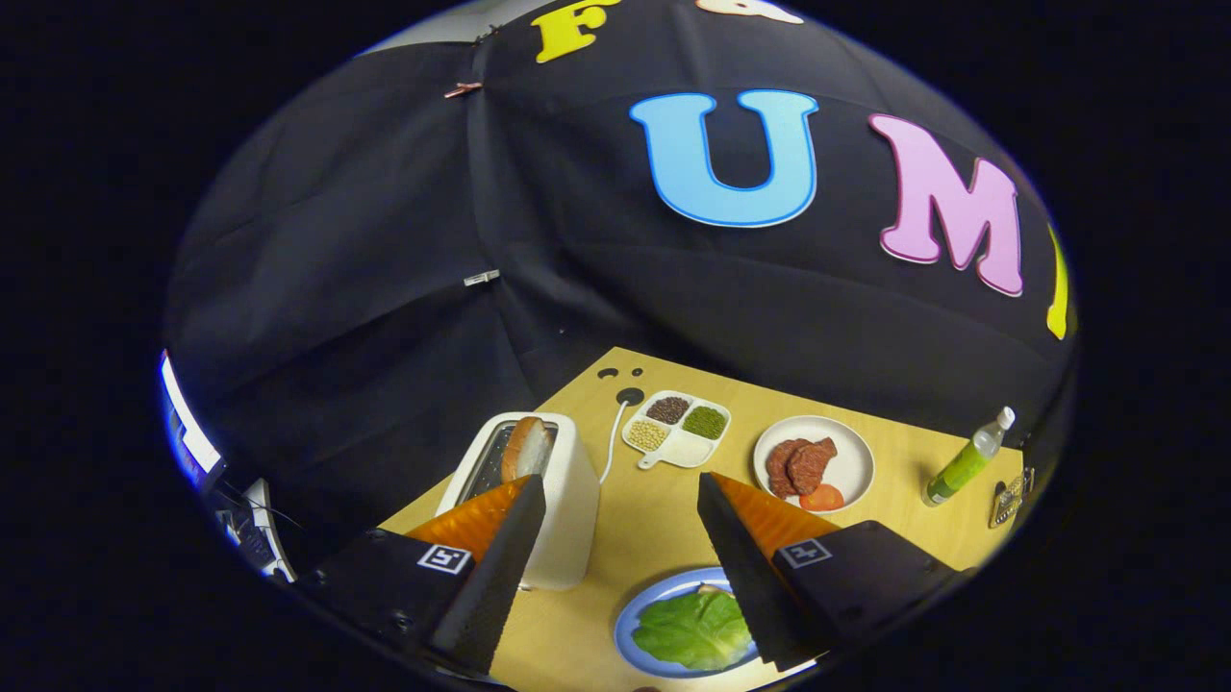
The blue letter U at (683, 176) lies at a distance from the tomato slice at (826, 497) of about 63.9 cm.
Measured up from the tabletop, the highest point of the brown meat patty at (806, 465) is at 3.1 cm.
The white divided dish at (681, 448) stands 1.7 cm high.
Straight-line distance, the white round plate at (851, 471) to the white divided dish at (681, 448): 28.4 cm.
